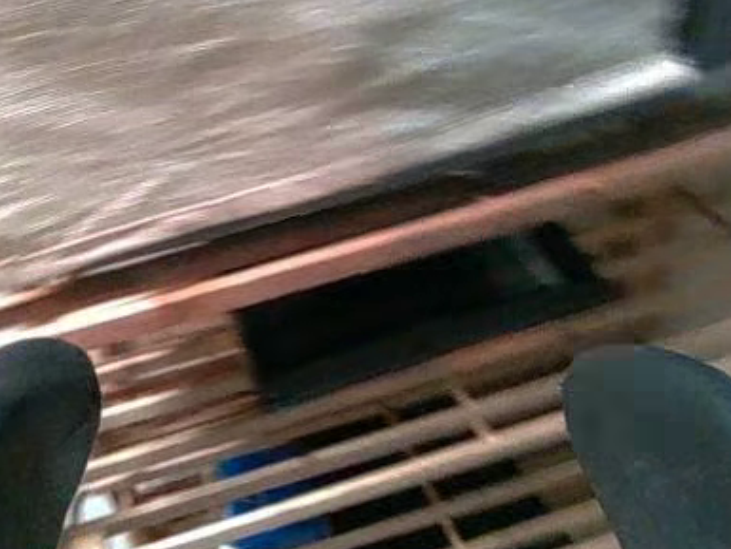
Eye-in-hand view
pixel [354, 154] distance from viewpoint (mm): 347
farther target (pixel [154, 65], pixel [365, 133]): pixel [365, 133]
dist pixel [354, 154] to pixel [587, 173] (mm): 131
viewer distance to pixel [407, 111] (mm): 341
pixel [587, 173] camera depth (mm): 407
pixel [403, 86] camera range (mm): 333
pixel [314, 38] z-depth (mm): 308
